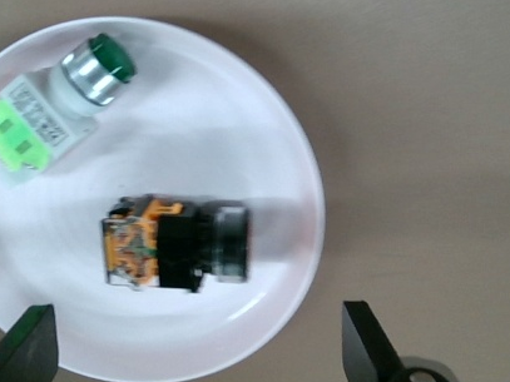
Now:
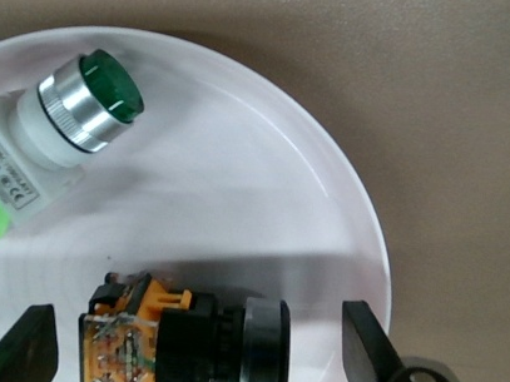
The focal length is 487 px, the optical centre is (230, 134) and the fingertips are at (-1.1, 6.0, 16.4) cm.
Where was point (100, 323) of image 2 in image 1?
[117, 224]
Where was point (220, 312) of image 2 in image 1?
[201, 217]
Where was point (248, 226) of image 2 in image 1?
[220, 156]
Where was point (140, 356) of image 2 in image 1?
[146, 246]
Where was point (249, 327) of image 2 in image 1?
[222, 225]
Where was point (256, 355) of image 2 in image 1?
[226, 242]
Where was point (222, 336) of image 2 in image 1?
[202, 231]
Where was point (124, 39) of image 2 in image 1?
[120, 25]
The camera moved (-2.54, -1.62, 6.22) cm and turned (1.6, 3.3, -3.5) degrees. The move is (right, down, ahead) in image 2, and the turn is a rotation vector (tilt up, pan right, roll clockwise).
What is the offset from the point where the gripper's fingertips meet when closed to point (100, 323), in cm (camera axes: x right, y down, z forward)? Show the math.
Same point in image 1: (117, 224)
Lens distortion: small
With the camera's turn undone = (117, 224) rotated by (-1.6, -3.3, 3.5) degrees = (80, 232)
Shift in y = 232 − 323 = -91 px
Pixels from centre = 232 − 134 = 98 px
Depth = (focal length × move down − pixels from centre × move ahead) ÷ shift = (487 × (-1.62) − 98 × 6.22) ÷ (-91) = (-788.94 − 609.56) ÷ (-91) = -1398.5 ÷ (-91) = 15.4 cm
Right of the camera = (x − centre x) × depth ÷ focal length = (100 − 230) × 15.4 ÷ 487 = -4.1 cm
Down from the camera = (y − centre y) × depth ÷ focal length = (323 − 134) × 15.4 ÷ 487 = 6.0 cm
Offset = (right, down, depth) − fingertips = (-4.1, 6.0, 15.4) − (-1.1, 6.0, 16.4) = (-3.0, 0.0, -1.0) cm
Between the fingers? maybe
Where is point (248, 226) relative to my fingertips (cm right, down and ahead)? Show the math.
Same point in image 1: (220, 156)
Lens distortion: small
With the camera's turn undone = (220, 156) rotated by (-1.6, -3.3, 3.5) degrees = (190, 168)
Shift in x = 190 − 248 = -58 px
Pixels from centre = 190 − 230 = -40 px
Depth = (focal length × move right − pixels from centre × move ahead) ÷ shift = (487 × (-2.54) − (-40) × 6.22) ÷ (-58) = (-1236.98 − (-248.8)) ÷ (-58) = -988.18 ÷ (-58) = 17.0 cm
Right of the camera = (x − centre x) × depth ÷ focal length = (248 − 230) × 17.0 ÷ 487 = 0.6 cm
Down from the camera = (y − centre y) × depth ÷ focal length = (226 − 134) × 17.0 ÷ 487 = 3.2 cm
Offset = (right, down, depth) − fingertips = (0.6, 3.2, 17.0) − (-1.1, 6.0, 16.4) = (1.7, -2.8, 0.6) cm
Between the fingers? no
